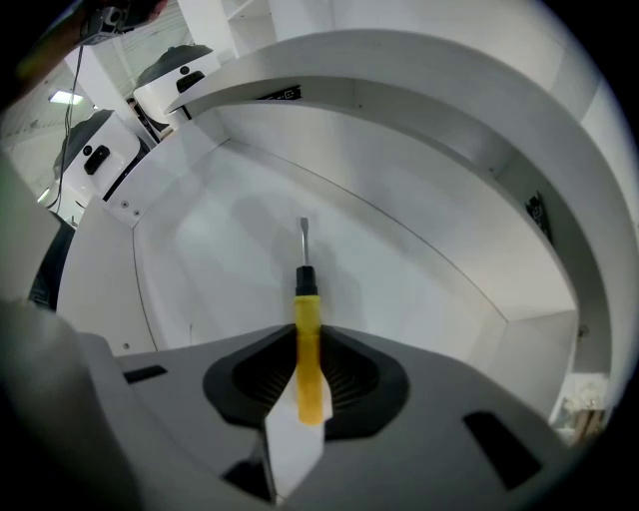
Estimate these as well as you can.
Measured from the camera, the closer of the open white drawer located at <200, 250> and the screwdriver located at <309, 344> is the screwdriver.
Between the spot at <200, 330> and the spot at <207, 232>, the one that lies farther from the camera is the spot at <207, 232>.
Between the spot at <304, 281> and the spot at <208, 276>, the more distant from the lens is the spot at <208, 276>.
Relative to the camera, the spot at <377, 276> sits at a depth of 0.114 meters.
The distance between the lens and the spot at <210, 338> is 0.112 meters.
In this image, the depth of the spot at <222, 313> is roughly 0.120 meters.
